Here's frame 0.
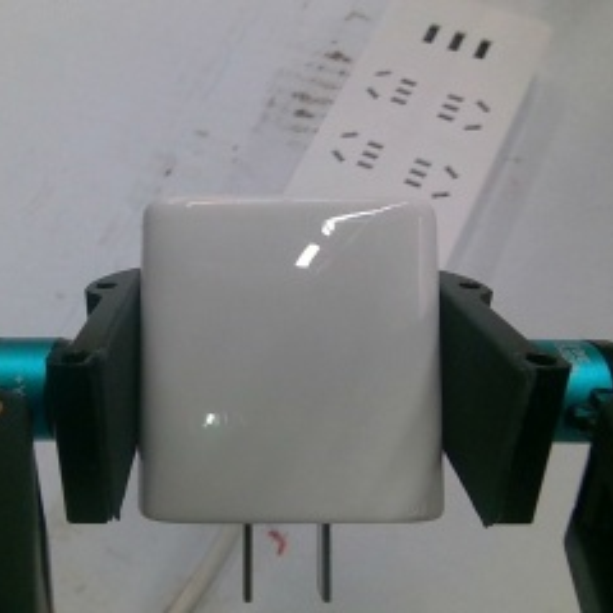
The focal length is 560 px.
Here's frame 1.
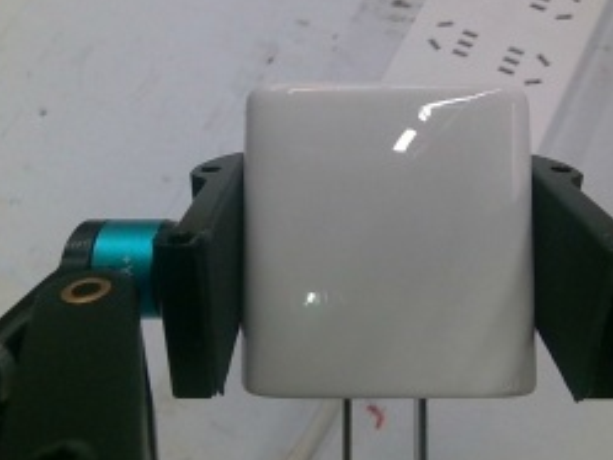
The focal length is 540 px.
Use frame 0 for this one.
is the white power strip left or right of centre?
Right
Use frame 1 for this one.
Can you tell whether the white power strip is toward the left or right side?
Right
